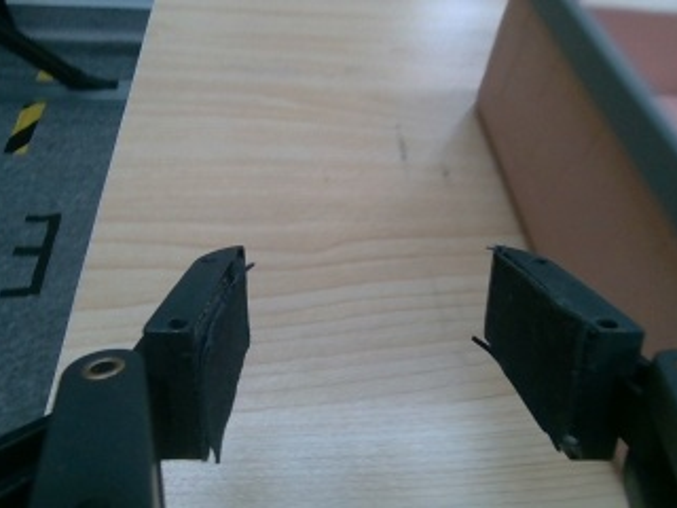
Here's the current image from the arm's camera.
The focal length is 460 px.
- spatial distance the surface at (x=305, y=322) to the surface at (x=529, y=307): 11 centimeters.
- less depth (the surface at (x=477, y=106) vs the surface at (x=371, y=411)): The surface at (x=371, y=411).
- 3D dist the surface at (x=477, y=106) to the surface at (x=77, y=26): 141 centimeters.
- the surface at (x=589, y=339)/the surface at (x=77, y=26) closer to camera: The surface at (x=589, y=339).
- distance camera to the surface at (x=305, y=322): 18 centimeters.
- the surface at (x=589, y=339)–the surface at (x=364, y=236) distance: 14 centimeters.
